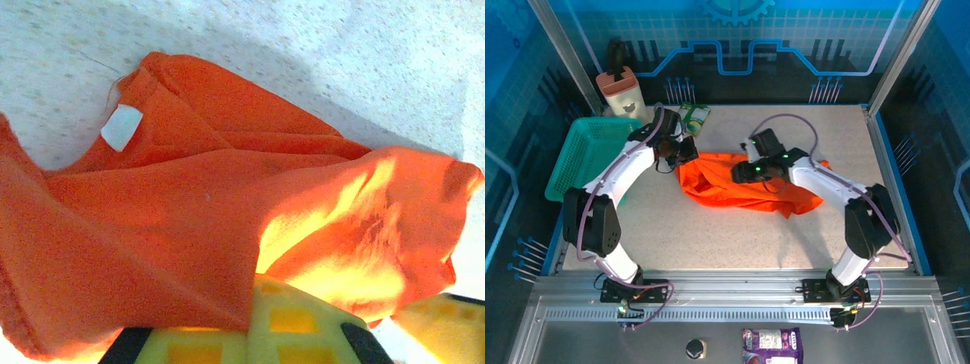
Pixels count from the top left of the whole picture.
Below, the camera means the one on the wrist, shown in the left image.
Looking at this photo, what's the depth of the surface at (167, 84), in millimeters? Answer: 217 millimeters
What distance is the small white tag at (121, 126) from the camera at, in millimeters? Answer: 203 millimeters
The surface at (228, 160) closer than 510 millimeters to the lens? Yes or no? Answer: yes
